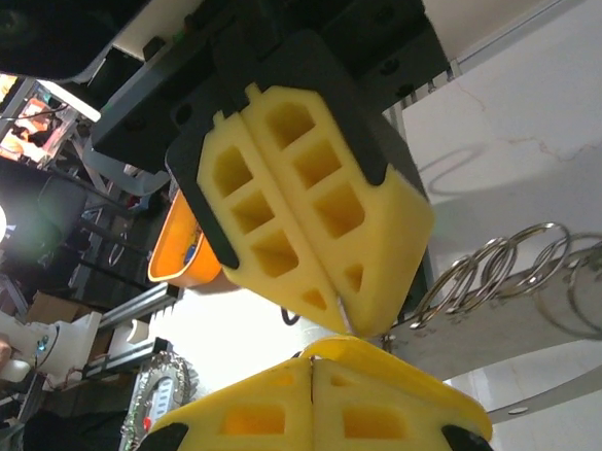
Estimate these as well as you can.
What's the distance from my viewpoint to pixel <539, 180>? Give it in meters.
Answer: 0.395
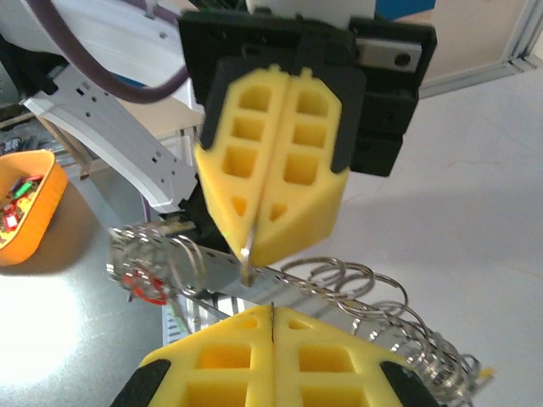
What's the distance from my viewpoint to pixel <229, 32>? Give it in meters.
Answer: 0.128
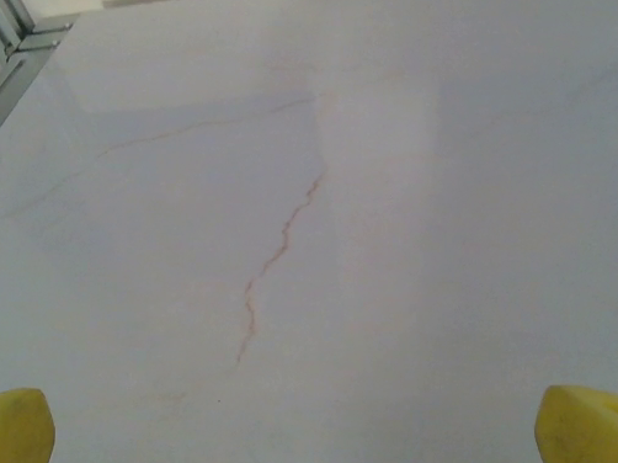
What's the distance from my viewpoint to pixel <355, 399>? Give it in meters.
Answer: 0.159
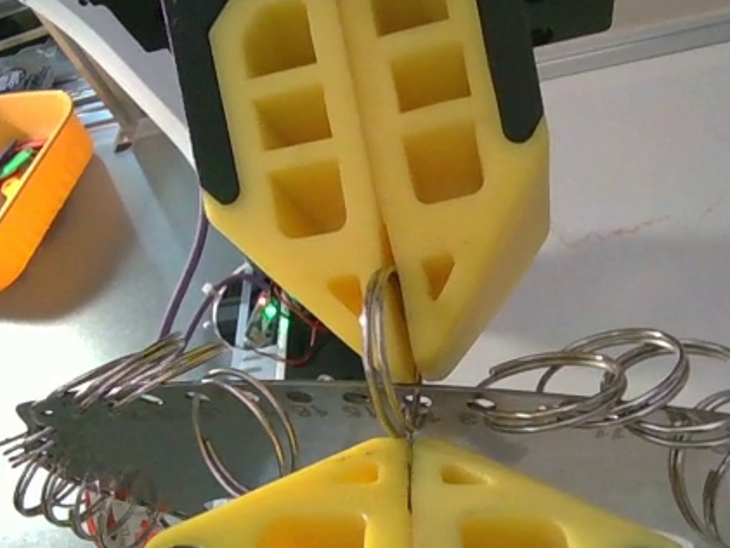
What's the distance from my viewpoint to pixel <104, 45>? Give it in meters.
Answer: 0.398
